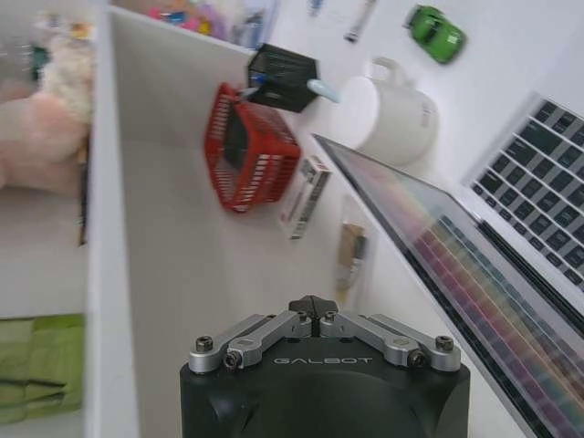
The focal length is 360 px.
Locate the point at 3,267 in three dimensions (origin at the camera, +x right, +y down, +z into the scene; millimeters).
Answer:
(-412, 62, 505)

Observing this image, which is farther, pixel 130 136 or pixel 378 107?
pixel 130 136

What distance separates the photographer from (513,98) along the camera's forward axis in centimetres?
32.8

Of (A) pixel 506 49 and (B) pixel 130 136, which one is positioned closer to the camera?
(A) pixel 506 49

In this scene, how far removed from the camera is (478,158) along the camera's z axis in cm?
35.0

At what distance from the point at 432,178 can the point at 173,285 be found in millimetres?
376

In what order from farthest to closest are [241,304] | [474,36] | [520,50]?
[241,304] > [474,36] > [520,50]

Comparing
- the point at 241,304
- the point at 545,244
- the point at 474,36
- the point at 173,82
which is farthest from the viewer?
the point at 173,82

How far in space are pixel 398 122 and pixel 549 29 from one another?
0.144 meters

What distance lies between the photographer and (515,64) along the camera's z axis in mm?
330

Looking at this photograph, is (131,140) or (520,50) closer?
(520,50)

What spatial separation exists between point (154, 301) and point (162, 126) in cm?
38.1

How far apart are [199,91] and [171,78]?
5.6cm

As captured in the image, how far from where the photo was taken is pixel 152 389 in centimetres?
42.5

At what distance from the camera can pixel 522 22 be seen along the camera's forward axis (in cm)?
32.8

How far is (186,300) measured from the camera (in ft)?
1.671

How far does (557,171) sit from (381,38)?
0.948 ft

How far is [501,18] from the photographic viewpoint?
344mm

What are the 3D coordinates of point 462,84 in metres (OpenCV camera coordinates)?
(0.175, -0.146, 0.372)

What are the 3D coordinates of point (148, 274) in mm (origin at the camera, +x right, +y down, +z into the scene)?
(-210, 72, 516)

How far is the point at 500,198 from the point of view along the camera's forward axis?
32.6cm

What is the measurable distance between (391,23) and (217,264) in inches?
16.51

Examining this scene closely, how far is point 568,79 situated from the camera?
28.8cm
